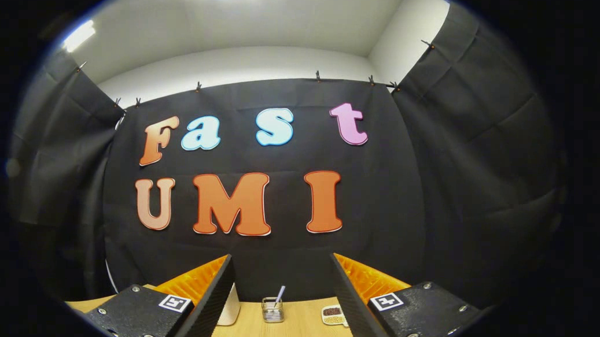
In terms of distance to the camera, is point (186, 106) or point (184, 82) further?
point (184, 82)

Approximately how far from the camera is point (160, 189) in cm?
73.6

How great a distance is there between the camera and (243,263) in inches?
25.34

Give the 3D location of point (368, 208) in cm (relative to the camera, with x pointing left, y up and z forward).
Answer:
(-30.2, -19.3, 77.1)

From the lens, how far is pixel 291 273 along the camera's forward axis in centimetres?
64.8

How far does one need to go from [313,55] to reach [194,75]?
1.390 meters

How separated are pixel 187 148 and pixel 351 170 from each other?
31.51 inches

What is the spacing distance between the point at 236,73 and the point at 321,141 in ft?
4.714

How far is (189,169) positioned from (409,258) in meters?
1.161

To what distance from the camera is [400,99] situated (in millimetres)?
1063

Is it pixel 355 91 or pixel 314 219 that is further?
pixel 355 91

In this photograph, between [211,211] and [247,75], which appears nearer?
[211,211]

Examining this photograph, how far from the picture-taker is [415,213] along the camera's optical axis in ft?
2.552

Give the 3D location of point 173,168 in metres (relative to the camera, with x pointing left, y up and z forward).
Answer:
(0.615, 0.009, 0.784)

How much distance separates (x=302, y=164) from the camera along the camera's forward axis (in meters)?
0.820

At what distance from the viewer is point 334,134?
895 mm

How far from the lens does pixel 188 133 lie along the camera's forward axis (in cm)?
85.9

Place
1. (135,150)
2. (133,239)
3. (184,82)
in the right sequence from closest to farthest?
1. (133,239)
2. (135,150)
3. (184,82)

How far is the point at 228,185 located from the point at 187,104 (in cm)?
69.6

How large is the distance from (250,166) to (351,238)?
55.6 centimetres

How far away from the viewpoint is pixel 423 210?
78.6cm

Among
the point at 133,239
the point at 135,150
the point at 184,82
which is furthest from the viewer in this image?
the point at 184,82

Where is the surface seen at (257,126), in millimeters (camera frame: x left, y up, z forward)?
(205, 238, 887)
